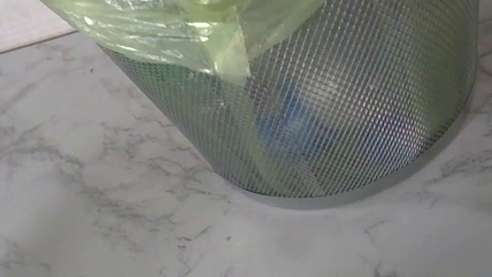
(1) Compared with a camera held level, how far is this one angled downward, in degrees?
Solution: 44 degrees
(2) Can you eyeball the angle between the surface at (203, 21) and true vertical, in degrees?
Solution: 22 degrees
